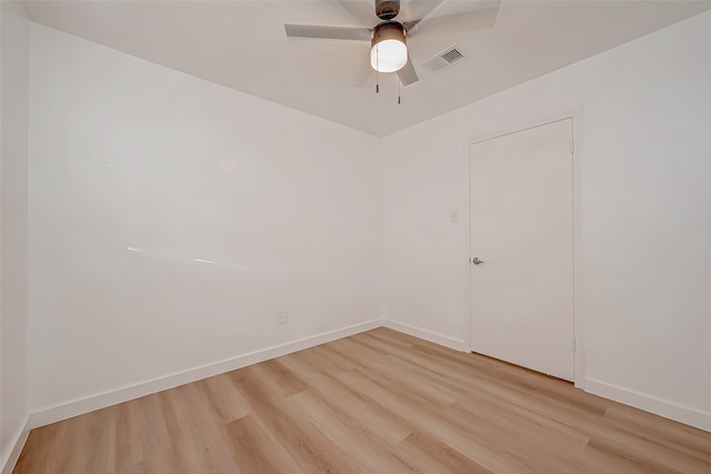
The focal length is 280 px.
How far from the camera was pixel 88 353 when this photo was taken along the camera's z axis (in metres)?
1.86

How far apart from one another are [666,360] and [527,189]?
1442 mm

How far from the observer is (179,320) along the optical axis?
2.21 metres

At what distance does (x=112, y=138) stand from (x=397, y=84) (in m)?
2.19

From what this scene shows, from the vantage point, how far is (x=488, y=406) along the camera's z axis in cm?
190

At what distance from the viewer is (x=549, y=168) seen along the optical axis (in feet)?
7.52

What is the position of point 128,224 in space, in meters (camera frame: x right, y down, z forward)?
(-1.62, -0.09, 2.01)

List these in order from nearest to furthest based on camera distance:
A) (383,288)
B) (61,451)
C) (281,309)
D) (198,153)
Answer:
(61,451)
(198,153)
(281,309)
(383,288)

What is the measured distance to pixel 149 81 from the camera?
6.88 ft

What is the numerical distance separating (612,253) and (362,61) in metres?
2.24

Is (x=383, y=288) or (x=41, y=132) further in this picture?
(x=383, y=288)

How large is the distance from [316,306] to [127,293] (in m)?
1.62

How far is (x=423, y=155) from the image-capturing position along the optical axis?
323 centimetres

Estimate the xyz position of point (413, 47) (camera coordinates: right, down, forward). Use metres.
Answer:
(0.40, -1.31, 1.94)

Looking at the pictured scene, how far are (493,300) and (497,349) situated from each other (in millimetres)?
451

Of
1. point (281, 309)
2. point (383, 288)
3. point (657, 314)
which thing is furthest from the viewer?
point (383, 288)

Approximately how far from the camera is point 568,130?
219 centimetres

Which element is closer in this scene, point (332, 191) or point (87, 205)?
point (87, 205)

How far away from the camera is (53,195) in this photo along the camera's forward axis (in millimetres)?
1773

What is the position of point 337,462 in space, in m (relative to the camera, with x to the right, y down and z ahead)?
(-0.09, 1.16, 1.44)

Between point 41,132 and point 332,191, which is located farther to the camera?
point 332,191

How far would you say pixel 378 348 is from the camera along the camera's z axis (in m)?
2.93

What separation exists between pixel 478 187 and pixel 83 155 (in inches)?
123
